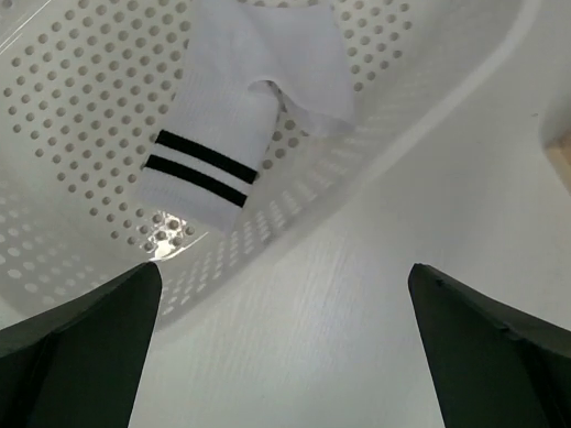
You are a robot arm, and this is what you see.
what is distance of pixel [552, 134] to the camera
a. 52.7 cm
b. 88.3 cm
c. 18.8 cm
d. 31.4 cm
-> d
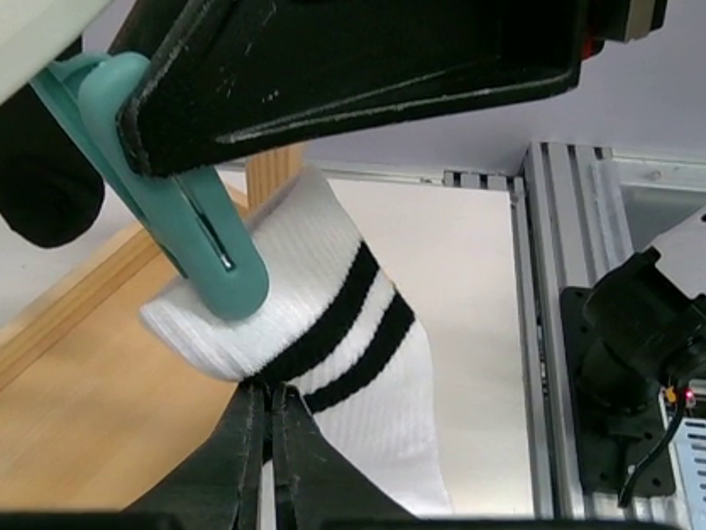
what is distance of pixel [422, 195] to the camera
a. 73.1 cm
b. 105.7 cm
c. 152.8 cm
-> a
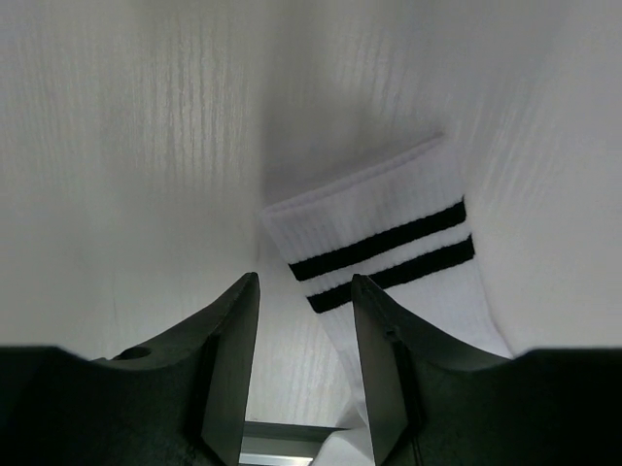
what is distance of pixel [605, 67] to the camera
a. 24.5 cm
b. 12.8 cm
-> b
